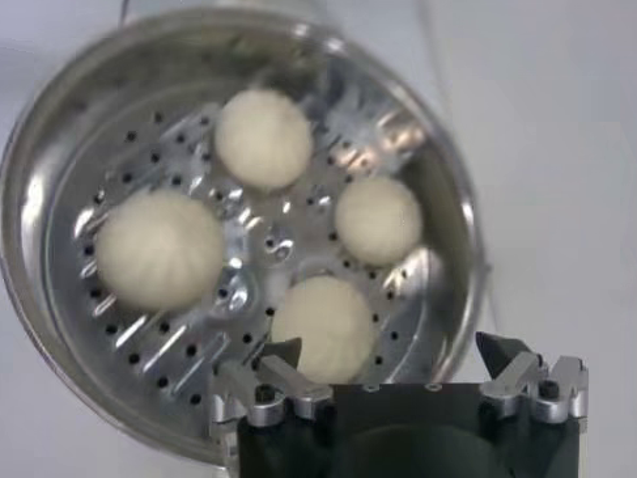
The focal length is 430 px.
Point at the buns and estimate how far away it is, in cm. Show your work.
Position in the image: (323, 328)
Edges: (291, 288), (363, 368)
Span in the image = √((363 - 291)² + (368 - 288)²) = 108 px
Physical span ≈ 7.0 cm
Depth = focal length · physical span / span in the image = 430 · 7.0 / 108 = 27.9 cm
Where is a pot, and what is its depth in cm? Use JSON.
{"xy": [33, 181], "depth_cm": 23.3}
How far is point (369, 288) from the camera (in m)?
0.34
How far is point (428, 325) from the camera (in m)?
0.34
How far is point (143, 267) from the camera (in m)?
0.25
